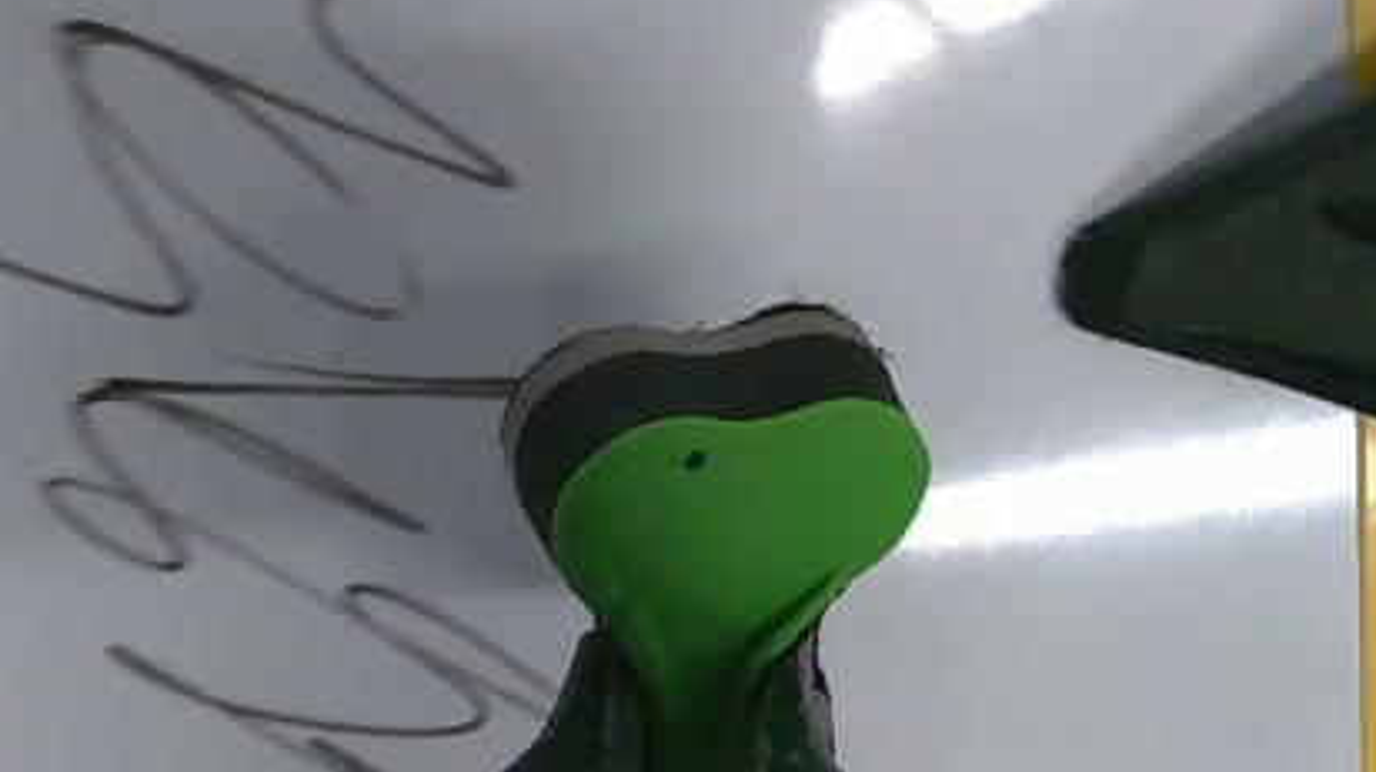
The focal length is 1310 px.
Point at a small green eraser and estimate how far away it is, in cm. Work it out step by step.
Pixel: (709, 476)
Edge pixels: (598, 624), (907, 526)
Size in pixels = √((907 - 598)² + (624 - 526)²) = 324 px
True size ≈ 3.1 cm
Depth = focal length × true size / size in pixels = 1310 × 3.1 / 324 = 12.5 cm
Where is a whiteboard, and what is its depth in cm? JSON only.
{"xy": [165, 55], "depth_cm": 16.6}
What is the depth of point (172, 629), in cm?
19.9
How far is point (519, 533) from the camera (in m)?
0.197
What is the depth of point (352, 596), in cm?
19.9
